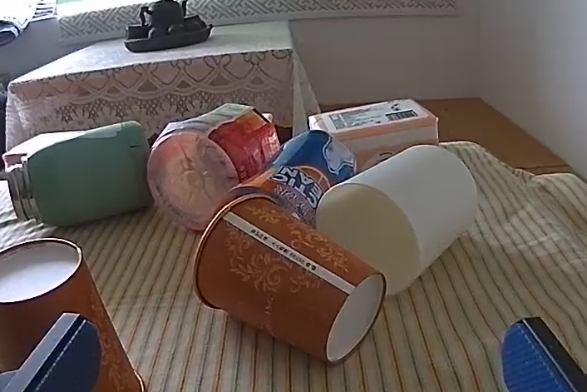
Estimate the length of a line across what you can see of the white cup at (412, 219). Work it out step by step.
Real size ≈ 6.8 cm
Edge pixels: (366, 170), (443, 251)
Apparent size = √((443 − 366)² + (251 − 170)²) = 112 px
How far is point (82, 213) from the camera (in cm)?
40.3
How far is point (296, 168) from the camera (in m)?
0.353
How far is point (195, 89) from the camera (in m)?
1.138
